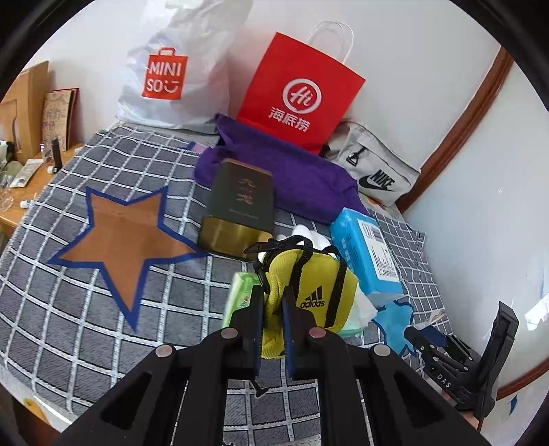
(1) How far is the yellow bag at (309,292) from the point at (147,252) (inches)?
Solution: From the yellow bag at (309,292) to the point at (147,252) it is 7.0 in.
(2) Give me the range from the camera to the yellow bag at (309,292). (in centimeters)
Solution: The yellow bag at (309,292) is at a depth of 14.1 cm.
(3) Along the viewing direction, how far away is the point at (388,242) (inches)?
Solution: The estimated depth of the point at (388,242) from the camera is 18.4 in.
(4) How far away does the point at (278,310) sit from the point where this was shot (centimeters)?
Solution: The point at (278,310) sits 10.8 cm from the camera.
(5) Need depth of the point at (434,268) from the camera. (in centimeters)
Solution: The camera sees the point at (434,268) at a depth of 59.6 cm.
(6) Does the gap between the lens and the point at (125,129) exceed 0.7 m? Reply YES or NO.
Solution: NO.
